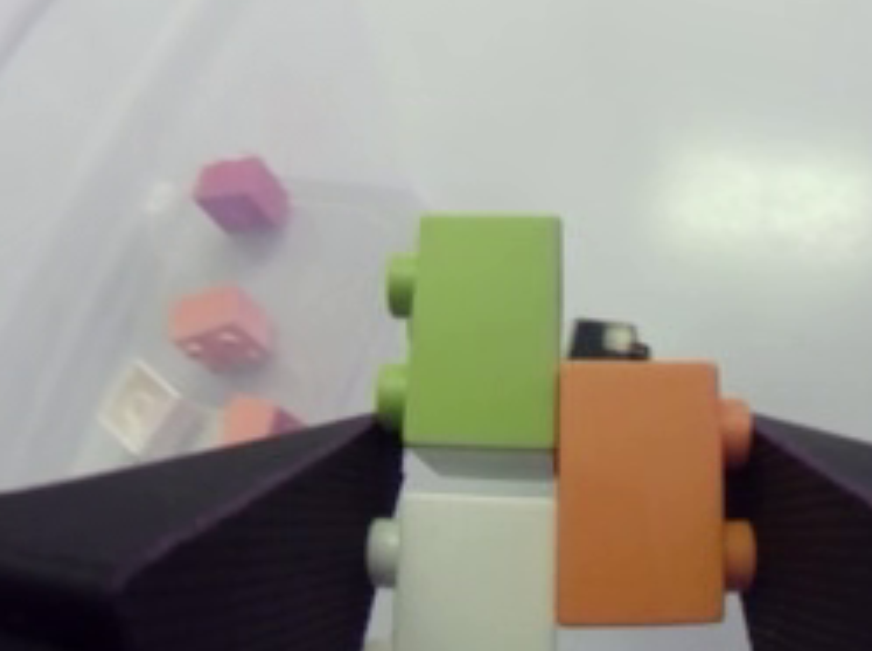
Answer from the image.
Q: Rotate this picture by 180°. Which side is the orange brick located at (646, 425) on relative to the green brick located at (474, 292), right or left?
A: left
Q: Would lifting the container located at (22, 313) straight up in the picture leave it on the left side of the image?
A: yes
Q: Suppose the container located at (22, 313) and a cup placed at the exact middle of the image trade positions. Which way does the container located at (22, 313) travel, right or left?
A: right
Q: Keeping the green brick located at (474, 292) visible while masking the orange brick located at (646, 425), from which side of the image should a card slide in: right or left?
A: right
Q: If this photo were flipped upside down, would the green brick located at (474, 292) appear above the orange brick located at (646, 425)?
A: no
